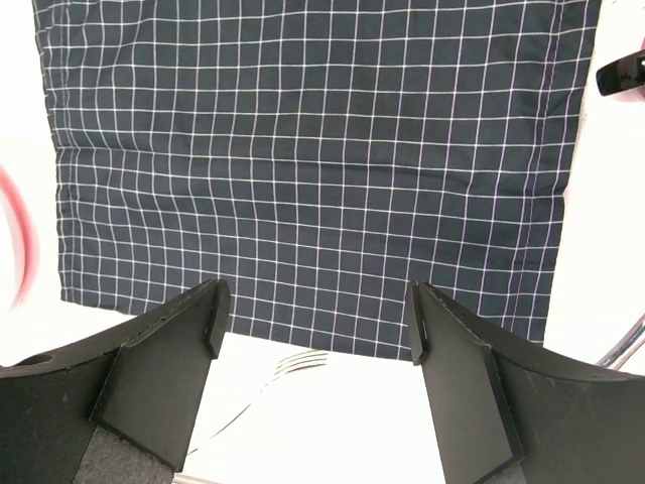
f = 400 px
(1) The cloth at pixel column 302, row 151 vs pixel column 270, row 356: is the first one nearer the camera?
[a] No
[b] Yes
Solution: b
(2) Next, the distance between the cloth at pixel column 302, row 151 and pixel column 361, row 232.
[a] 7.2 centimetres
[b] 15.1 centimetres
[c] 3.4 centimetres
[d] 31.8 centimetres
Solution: a
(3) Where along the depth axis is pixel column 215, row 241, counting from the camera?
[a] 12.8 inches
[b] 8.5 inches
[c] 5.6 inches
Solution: a
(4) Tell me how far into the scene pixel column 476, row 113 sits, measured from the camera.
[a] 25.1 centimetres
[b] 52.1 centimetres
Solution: a
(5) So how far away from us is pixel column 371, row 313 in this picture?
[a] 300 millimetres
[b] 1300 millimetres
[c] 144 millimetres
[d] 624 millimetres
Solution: a
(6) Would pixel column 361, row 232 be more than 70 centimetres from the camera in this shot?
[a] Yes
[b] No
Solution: b
